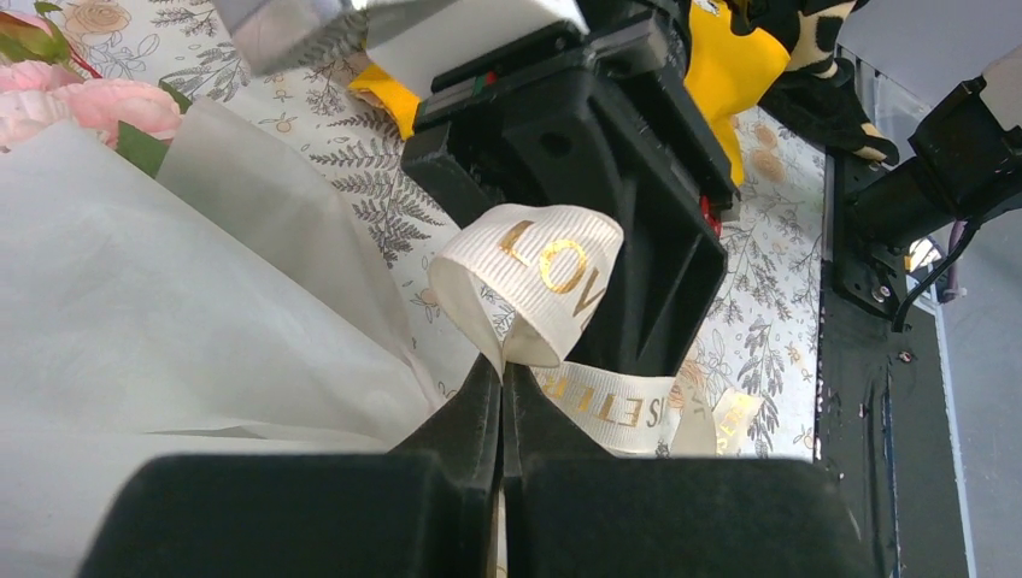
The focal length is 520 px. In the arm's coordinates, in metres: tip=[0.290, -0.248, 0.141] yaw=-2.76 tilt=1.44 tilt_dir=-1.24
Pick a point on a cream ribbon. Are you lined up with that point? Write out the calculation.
Cream ribbon: pixel (538, 252)
Going straight down, the gripper lands at: (506, 359)
Gap right in the image ≈ -0.010 m, ignoring height (the point only appears right of the landing spot because of the viewpoint)
Gap up in the image ≈ 0.000 m
Image right, in the arm's axes = (cos(yaw), sin(yaw)) = (cos(-2.76), sin(-2.76)) = (-0.928, -0.372)
Image up, in the arm's axes = (-sin(yaw), cos(yaw)) = (0.372, -0.928)
Move = gap right × image right + gap up × image up = -0.010 × (-0.928, -0.372) + 0.000 × (0.372, -0.928) = (0.009, 0.004) m
Target = tip + move = (0.290, -0.248) + (0.009, 0.004) = (0.299, -0.244) m
Length of the move = √(0.009² + 0.004²) = 0.010 m
Lined up (within 0.02 m)? 0.010 < 0.02, so yes
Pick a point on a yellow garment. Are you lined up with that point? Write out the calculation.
Yellow garment: pixel (739, 63)
Going straight down, the gripper lands at: (506, 359)
Gap right in the image ≈ 0.178 m
Gap up in the image ≈ 0.263 m
Image right, in the arm's axes = (cos(yaw), sin(yaw)) = (cos(-2.76), sin(-2.76)) = (-0.928, -0.372)
Image up, in the arm's axes = (-sin(yaw), cos(yaw)) = (0.372, -0.928)
Move = gap right × image right + gap up × image up = 0.178 × (-0.928, -0.372) + 0.263 × (0.372, -0.928) = (-0.067, -0.310) m
Target = tip + move = (0.290, -0.248) + (-0.067, -0.310) = (0.223, -0.558) m
Length of the move = √((-0.067)² + (-0.310)²) = 0.317 m
Lined up (within 0.02 m)? 0.317 ≥ 0.02, so no
